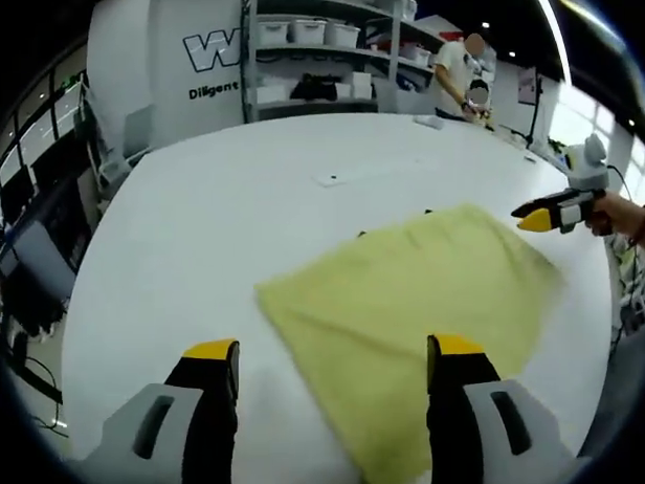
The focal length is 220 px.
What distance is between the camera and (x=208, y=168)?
0.422m

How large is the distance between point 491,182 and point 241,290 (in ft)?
1.871

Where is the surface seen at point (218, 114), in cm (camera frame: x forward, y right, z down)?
(186.4, -109.9, -132.6)

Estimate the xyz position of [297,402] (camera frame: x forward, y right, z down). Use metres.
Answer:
(0.127, -0.018, 0.114)

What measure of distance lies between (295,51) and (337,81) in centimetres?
69.7

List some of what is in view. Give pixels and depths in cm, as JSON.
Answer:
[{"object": "white table", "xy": [240, 209], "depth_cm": 30.1}, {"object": "person", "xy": [459, 74], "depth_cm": 100.6}, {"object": "pale yellow garment", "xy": [406, 304], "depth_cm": 18.2}]

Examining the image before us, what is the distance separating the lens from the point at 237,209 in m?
0.301

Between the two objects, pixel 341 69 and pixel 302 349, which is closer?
pixel 302 349

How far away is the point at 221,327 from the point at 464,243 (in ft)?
0.952

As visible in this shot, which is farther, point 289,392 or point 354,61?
point 354,61

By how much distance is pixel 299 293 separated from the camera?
193mm

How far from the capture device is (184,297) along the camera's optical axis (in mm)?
189

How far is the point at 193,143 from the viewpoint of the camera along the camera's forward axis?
61.2 cm

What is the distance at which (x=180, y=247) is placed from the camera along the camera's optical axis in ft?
0.790

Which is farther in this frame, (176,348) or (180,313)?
(180,313)

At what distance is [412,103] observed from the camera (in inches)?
44.31

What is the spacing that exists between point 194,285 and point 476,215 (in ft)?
1.321

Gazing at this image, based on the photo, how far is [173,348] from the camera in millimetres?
148
